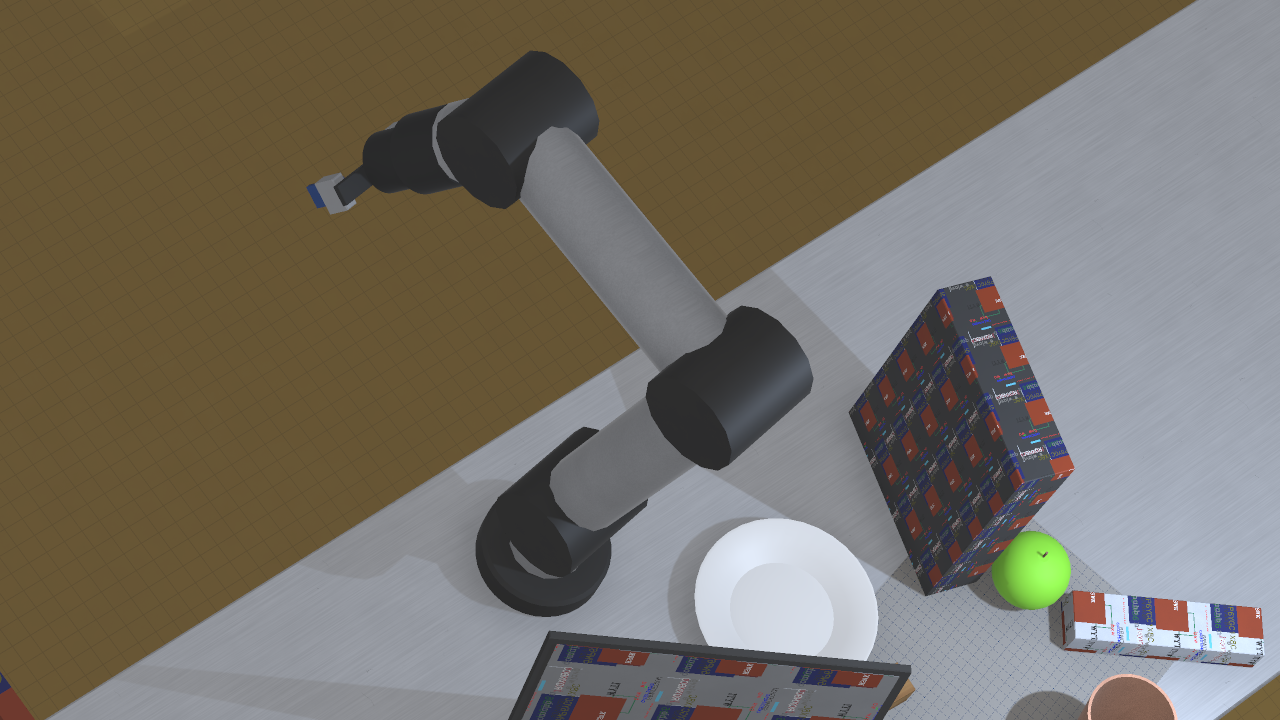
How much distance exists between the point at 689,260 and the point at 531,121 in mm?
1416

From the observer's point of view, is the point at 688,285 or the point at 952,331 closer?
the point at 688,285

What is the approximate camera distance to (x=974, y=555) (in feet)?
12.612

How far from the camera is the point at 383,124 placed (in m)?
4.816

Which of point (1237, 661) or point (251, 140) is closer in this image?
point (1237, 661)

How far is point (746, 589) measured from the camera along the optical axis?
3.868 metres

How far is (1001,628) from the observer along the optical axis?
3.925m

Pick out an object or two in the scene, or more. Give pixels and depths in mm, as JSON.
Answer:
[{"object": "box", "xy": [960, 436], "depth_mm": 3766}]

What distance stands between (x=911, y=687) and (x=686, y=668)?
315mm

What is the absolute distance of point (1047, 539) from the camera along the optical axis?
12.810 feet

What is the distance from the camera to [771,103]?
4.968m

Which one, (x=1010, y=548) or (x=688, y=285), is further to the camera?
(x=1010, y=548)

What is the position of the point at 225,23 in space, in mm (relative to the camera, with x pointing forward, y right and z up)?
(4819, -500, 406)

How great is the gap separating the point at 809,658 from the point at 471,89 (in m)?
1.433

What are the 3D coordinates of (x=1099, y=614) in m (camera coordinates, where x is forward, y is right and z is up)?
(3.920, 0.451, -0.250)

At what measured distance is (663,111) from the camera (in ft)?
16.154

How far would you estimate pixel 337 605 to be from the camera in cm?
375.8

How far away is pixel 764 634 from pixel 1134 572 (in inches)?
15.83
